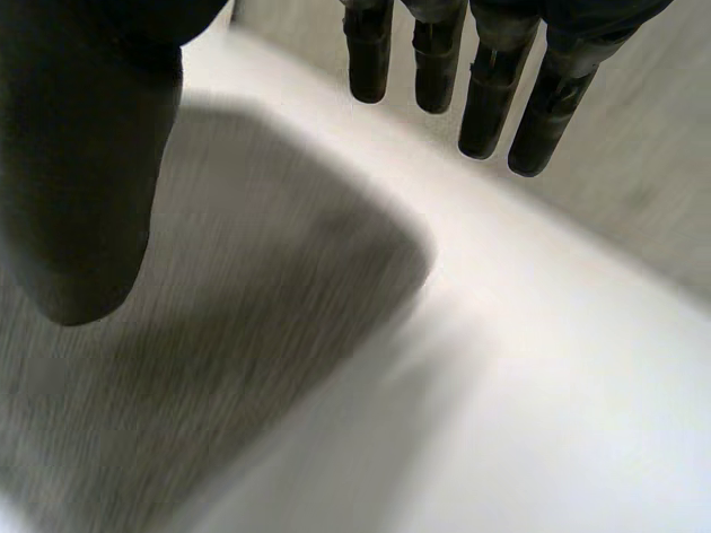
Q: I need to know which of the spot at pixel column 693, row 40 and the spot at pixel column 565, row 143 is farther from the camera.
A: the spot at pixel column 565, row 143
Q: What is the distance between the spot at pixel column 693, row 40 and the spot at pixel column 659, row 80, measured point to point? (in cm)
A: 4.5 cm
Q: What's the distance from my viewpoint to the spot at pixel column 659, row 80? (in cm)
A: 49.7 cm
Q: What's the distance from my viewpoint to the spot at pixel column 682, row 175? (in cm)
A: 50.6 cm
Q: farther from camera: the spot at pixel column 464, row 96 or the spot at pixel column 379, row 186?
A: the spot at pixel column 464, row 96
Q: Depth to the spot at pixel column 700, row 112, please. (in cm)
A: 48.4 cm
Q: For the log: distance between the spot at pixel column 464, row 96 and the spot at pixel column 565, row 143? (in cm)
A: 15.5 cm
